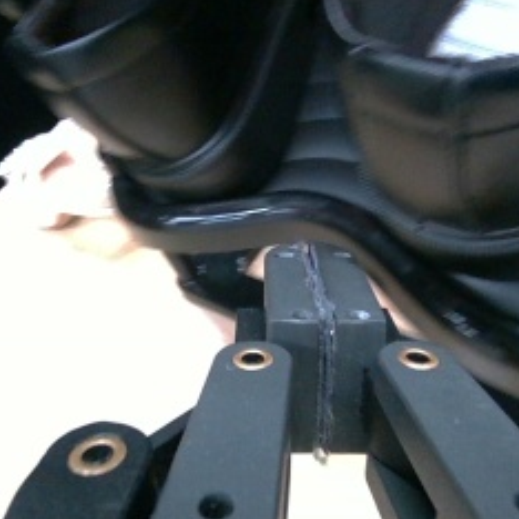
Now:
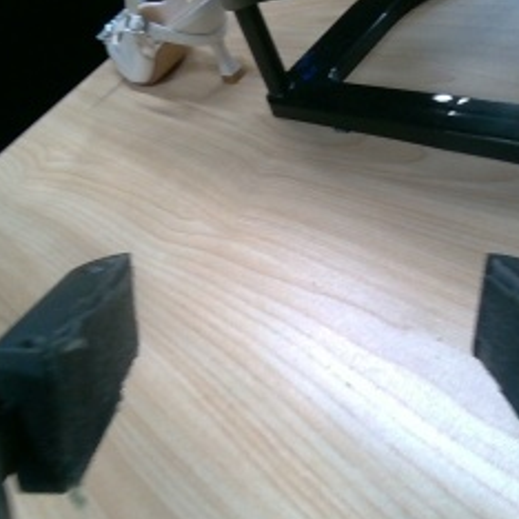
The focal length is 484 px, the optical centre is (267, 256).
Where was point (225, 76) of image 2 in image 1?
hidden
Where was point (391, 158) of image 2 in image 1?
hidden
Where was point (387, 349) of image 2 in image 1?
out of view
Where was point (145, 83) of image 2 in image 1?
[51, 226]
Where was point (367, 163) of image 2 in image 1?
hidden
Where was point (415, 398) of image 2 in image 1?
out of view
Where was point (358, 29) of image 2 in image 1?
hidden
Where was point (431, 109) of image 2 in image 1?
hidden
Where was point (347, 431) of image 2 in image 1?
out of view
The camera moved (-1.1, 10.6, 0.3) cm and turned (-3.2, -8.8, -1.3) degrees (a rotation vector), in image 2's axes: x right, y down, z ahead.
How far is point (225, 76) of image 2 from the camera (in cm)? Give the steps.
Match in image 1: hidden, so can't triangulate
Estimated depth ≈ 39.3 cm
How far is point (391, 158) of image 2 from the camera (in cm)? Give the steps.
Match in image 1: hidden, so can't triangulate
Estimated depth ≈ 26.8 cm
